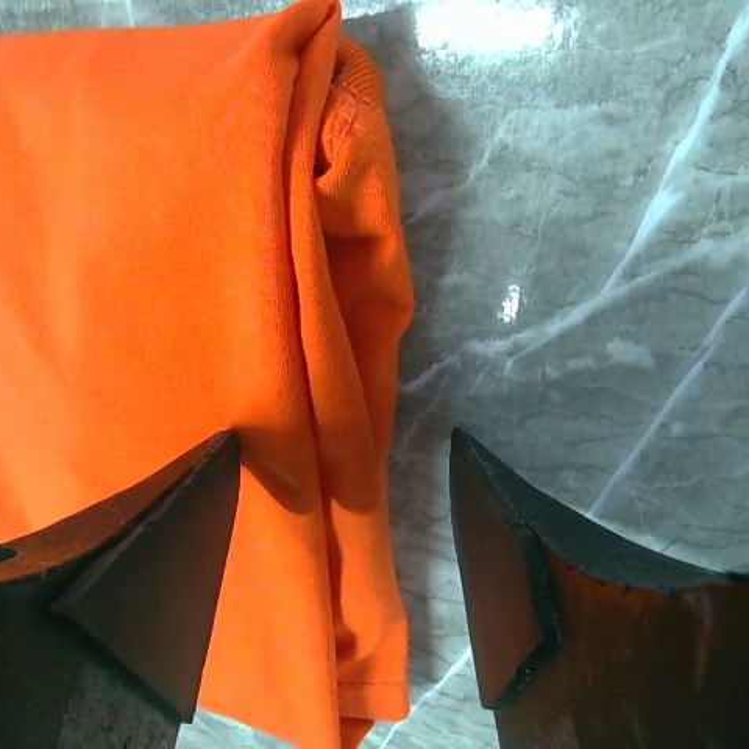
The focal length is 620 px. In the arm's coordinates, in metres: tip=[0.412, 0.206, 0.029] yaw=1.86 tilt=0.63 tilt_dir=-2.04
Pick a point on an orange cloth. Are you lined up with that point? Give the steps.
Orange cloth: at (127, 241)
Spot straight below the gripper: (341, 447)
Error right in the image ≈ -0.045 m
Error up in the image ≈ 0.049 m
Image right, in the arm's axes = (cos(yaw), sin(yaw)) = (cos(1.86), sin(1.86)) = (-0.285, 0.958)
Image up, in the arm's axes = (-sin(yaw), cos(yaw)) = (-0.958, -0.285)
Move = error right × image right + error up × image up = -0.045 × (-0.285, 0.958) + 0.049 × (-0.958, -0.285) = (-0.034, -0.057) m
Target = tip + move = (0.412, 0.206) + (-0.034, -0.057) = (0.378, 0.149) m
Distance to move = √((-0.034)² + (-0.057)²) = 0.066 m
Lined up (within 0.02 m)? 0.066 ≥ 0.02, so no
